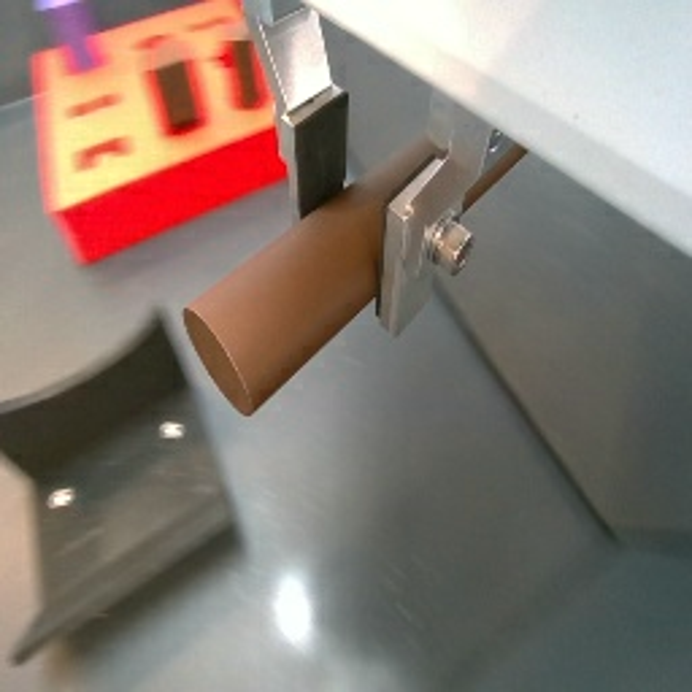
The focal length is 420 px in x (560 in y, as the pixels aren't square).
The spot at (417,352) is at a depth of 13.3in.
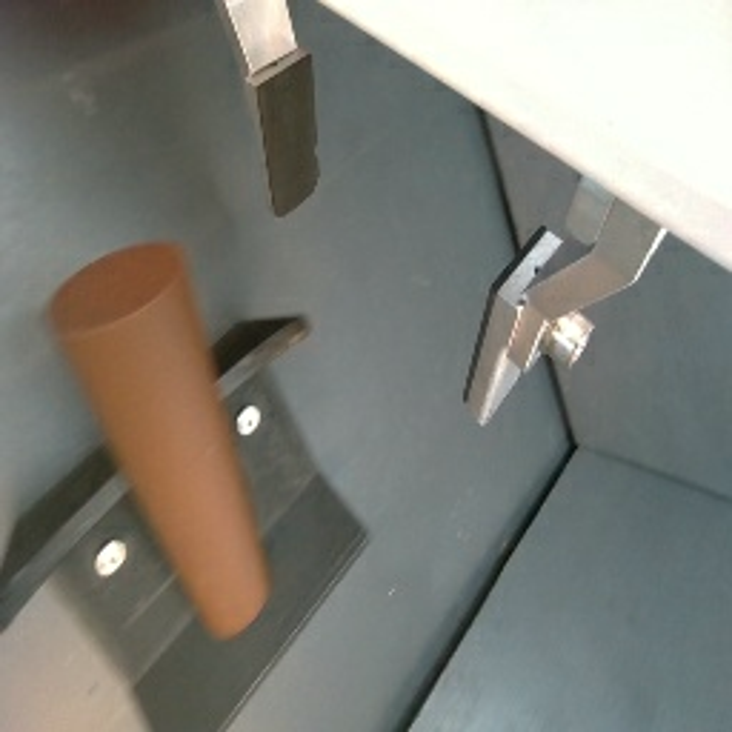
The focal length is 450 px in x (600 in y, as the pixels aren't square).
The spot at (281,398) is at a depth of 9.5in.
